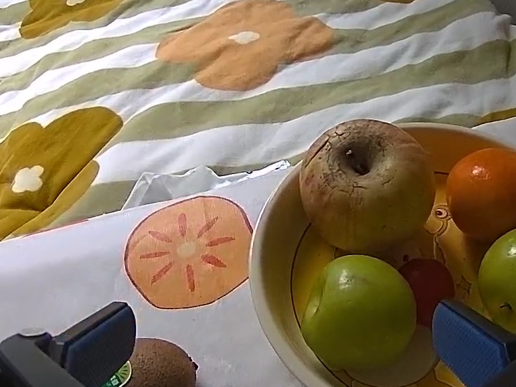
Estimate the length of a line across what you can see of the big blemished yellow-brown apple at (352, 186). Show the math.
True size ≈ 6.9 cm
Endpoints: (300, 186), (433, 186)
Apparent size = 433 - 300 = 133 px
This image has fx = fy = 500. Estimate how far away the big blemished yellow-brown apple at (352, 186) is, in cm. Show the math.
Depth = focal length × true size / apparent size = 500 × 6.9 / 133 = 25.9 cm
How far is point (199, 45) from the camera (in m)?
0.803
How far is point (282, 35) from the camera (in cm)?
80.9
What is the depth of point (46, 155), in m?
0.654
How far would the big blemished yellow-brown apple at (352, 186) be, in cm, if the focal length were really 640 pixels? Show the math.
Depth = focal length × true size / apparent size = 640 × 6.9 / 133 = 33.2 cm
